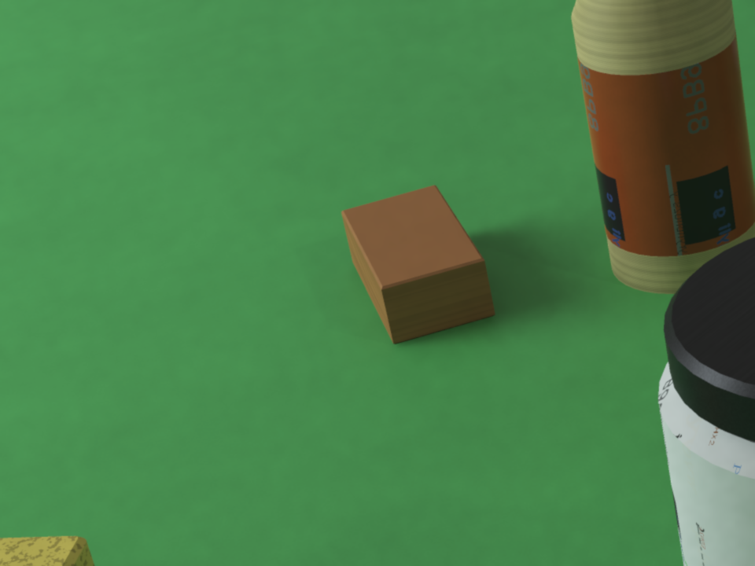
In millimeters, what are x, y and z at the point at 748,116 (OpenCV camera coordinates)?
(152, -68, 796)

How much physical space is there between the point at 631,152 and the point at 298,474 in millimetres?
157

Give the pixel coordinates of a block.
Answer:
[418, 264]

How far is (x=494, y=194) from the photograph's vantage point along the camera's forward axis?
77.9 cm

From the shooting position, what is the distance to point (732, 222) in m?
0.671

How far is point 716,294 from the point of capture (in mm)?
439

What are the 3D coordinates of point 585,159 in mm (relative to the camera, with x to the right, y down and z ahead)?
(85, -50, 790)

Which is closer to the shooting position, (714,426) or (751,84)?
(714,426)

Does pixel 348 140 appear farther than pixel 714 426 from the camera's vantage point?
Yes

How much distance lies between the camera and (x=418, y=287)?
0.679 meters

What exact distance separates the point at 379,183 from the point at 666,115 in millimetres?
189

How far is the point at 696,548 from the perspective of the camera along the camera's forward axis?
440mm

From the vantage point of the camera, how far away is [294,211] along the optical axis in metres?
0.802

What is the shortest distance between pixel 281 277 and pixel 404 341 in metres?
0.082

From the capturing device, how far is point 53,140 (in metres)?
0.927

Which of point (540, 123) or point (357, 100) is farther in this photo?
point (357, 100)

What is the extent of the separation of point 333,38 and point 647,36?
0.359 meters

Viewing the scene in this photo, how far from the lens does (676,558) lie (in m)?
0.548
